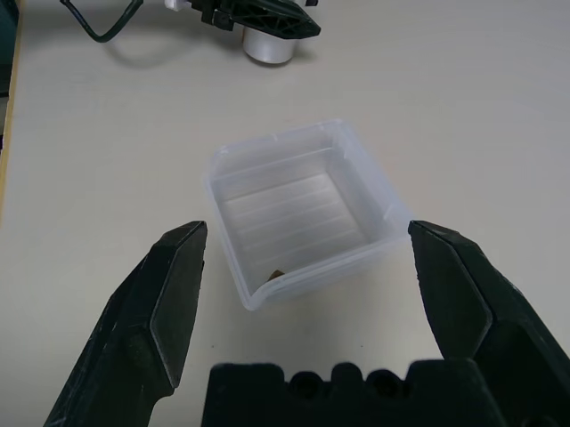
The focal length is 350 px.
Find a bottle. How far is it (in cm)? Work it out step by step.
Pixel: (268, 46)
Edges: (242, 42), (292, 55)
Size in the image = √((292 − 242)² + (55 − 42)²) = 52 px
Physical size ≈ 4.9 cm
Distance from the camera = focal length × physical size ÷ size in the image = 350 × 4.9 ÷ 52 = 33.0 cm
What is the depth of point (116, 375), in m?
0.068
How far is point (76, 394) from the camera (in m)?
0.063
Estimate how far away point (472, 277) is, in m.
0.086
